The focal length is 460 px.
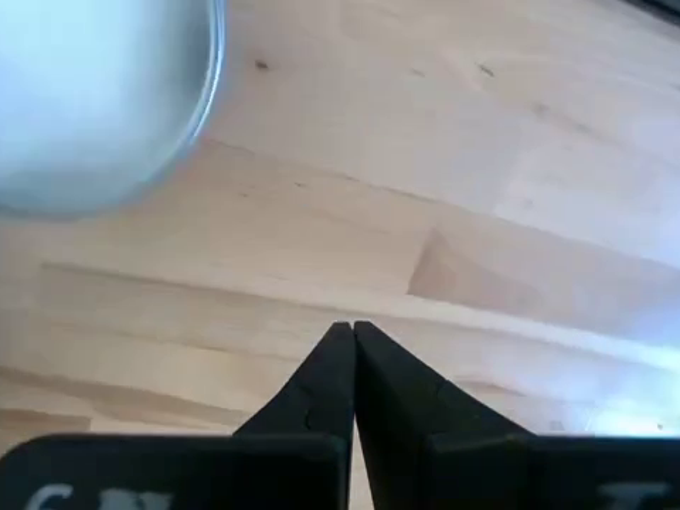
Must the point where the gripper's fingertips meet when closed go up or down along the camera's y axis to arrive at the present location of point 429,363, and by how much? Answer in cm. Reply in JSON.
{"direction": "down", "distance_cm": 3.8}

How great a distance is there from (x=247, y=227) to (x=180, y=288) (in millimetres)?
40

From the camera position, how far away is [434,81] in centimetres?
19.1

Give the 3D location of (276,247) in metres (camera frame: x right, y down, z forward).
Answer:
(-0.028, -0.003, 0.201)

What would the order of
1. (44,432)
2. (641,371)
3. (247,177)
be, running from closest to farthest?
(247,177), (44,432), (641,371)

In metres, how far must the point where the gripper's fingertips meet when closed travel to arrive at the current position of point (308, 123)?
0.10

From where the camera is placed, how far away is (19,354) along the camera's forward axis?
188mm

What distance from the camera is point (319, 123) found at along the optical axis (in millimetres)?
185

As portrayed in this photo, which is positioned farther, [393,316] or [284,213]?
[393,316]

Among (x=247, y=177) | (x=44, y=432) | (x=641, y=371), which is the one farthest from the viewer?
(x=641, y=371)

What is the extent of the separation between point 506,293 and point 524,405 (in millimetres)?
82

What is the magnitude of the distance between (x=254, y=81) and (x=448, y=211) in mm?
104

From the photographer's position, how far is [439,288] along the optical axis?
23.1 centimetres

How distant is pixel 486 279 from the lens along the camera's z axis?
0.776 ft

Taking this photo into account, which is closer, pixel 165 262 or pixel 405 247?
pixel 165 262

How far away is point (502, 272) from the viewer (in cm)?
23.7

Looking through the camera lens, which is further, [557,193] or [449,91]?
[557,193]

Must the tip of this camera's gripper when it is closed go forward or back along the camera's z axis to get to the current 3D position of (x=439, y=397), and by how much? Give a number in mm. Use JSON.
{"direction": "back", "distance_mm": 41}

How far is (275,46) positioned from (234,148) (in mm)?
41

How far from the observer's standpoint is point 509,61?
0.642 ft

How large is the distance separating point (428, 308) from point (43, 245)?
0.18 metres

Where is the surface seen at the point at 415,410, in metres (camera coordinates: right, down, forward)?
(0.010, 0.022, 0.065)

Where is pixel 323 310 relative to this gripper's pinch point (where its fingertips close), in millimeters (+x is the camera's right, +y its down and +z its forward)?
(-10, 7, 109)

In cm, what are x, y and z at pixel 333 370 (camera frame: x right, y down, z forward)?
(-0.1, 1.9, 7.7)

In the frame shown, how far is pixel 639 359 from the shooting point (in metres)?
0.29

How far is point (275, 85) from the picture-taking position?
0.575ft

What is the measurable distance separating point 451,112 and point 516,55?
3.4cm
